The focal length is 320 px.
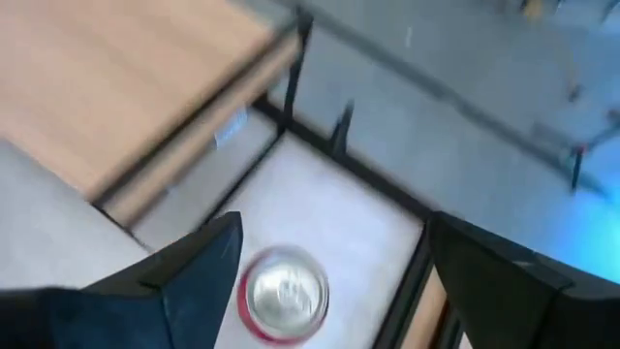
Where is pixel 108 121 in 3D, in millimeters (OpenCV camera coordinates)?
(-131, -34, 204)

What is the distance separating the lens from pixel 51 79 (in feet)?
0.681

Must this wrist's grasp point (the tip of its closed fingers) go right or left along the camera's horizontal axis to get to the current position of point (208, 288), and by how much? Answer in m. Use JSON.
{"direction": "left", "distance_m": 0.035}

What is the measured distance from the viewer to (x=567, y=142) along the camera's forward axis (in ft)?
4.435

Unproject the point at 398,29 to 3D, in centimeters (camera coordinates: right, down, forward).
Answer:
(42.0, -67.9, 146.6)

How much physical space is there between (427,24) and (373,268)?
59.69 inches

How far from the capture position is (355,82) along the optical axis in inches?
50.37

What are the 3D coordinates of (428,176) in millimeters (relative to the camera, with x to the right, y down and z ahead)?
(439, 10, 1151)

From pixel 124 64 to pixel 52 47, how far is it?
4.8 cm

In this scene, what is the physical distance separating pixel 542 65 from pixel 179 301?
196.9 centimetres

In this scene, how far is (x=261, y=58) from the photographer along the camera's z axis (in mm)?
247

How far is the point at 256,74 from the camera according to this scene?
0.244 m

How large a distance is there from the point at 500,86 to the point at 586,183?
534 mm

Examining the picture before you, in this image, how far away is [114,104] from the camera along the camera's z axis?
0.209 meters

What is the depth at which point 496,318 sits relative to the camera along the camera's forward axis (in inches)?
2.95

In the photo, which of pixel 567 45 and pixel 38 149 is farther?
pixel 567 45

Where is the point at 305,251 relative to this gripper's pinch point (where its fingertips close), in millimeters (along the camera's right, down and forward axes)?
(-14, 65, 232)

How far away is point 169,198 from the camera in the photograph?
0.334 meters

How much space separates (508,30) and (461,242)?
6.451 ft

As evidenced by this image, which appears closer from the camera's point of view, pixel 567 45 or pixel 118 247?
pixel 118 247

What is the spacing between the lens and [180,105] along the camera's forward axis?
8.61 inches

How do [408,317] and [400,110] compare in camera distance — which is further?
[400,110]

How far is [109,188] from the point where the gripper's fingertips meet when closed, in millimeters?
154

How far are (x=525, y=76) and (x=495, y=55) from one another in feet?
0.554

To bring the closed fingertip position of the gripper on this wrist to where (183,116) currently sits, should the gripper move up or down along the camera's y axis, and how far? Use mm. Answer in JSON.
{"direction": "up", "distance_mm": 58}

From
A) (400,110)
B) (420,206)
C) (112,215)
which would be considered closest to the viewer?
(112,215)

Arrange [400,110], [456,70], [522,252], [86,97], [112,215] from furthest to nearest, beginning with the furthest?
[456,70], [400,110], [86,97], [112,215], [522,252]
